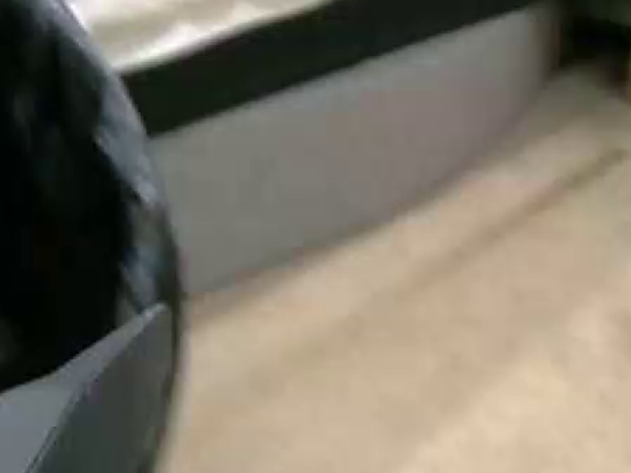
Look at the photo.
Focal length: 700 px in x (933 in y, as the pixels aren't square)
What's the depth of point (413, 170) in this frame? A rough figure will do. approximately 43 in
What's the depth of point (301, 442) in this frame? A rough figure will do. approximately 28 in
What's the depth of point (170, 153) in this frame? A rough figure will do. approximately 33 in
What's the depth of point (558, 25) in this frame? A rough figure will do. approximately 58 in
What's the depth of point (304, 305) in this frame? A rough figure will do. approximately 36 in
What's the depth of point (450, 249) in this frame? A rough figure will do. approximately 39 in
